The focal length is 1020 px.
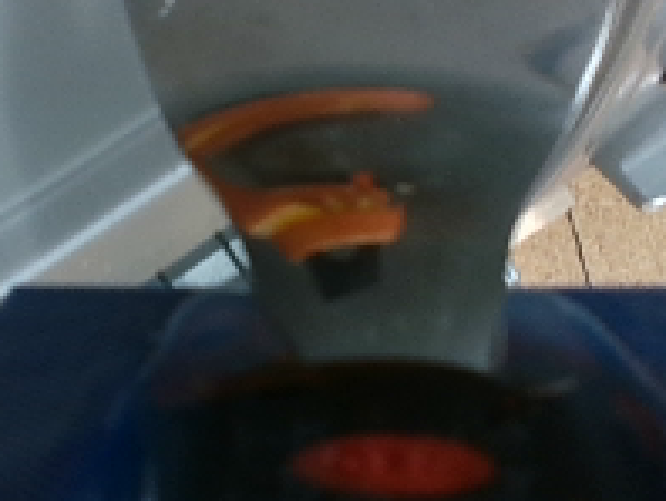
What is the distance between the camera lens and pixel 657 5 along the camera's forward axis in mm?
211

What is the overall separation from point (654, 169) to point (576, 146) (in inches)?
1.41

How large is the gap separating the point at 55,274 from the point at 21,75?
29 mm

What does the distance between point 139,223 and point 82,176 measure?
11 mm

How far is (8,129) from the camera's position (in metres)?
0.145

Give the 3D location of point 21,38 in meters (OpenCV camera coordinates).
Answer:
(-0.046, -0.031, 0.147)

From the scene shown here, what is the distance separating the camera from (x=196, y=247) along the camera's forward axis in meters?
0.153

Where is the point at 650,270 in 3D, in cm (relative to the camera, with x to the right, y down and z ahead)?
(12.6, 0.8, 42.0)

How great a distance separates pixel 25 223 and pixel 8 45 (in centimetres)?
2.7

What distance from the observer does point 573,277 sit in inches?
16.34

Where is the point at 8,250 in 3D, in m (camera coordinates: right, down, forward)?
(-0.046, 0.000, 0.144)

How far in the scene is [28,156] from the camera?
145 millimetres

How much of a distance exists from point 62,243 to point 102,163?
13 mm

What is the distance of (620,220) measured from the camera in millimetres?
422

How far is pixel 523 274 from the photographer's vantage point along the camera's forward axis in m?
0.413

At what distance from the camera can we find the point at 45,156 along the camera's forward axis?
146mm

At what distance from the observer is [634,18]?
0.689 ft
